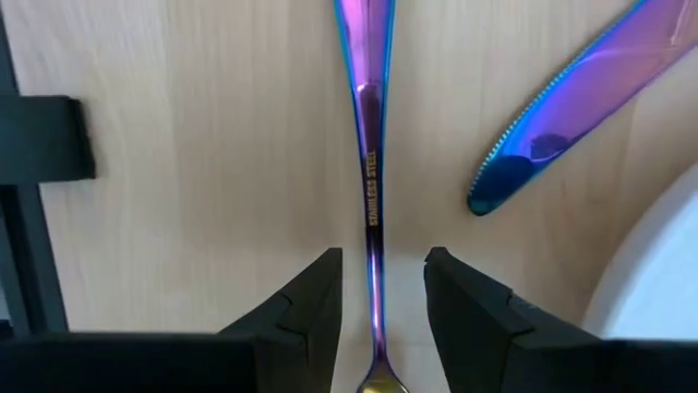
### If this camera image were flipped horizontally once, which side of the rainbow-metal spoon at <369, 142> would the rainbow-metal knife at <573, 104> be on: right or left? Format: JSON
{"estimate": "left"}

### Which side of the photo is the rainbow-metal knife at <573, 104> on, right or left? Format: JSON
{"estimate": "right"}

